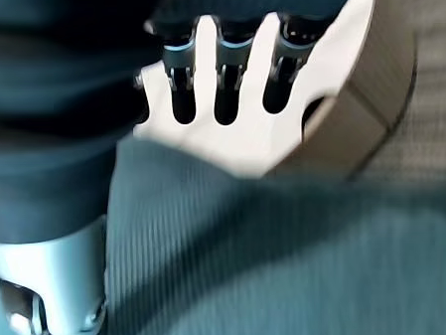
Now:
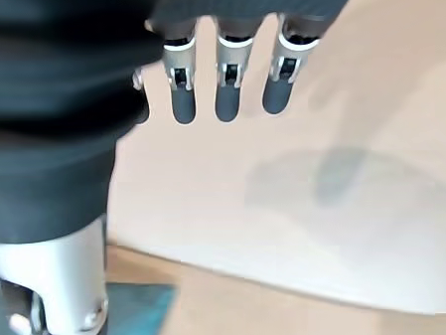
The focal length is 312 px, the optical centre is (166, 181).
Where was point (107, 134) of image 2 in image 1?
on the gripper
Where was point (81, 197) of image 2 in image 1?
on the gripper
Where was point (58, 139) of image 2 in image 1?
on the gripper
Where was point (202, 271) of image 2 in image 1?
out of view
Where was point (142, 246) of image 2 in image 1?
out of view
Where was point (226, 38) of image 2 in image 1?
on the gripper
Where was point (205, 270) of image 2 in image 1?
out of view
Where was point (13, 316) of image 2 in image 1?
on the gripper
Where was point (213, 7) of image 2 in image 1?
on the gripper
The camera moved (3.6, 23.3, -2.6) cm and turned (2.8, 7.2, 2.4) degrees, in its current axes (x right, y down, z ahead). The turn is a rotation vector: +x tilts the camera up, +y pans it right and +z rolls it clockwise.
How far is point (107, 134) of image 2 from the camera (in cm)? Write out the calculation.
Same point in image 1: it moves with the camera, so can't triangulate
Depth by eye ≈ 6.1 cm
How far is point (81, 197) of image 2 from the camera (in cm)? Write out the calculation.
Same point in image 1: it moves with the camera, so can't triangulate
Depth by eye ≈ 6.2 cm
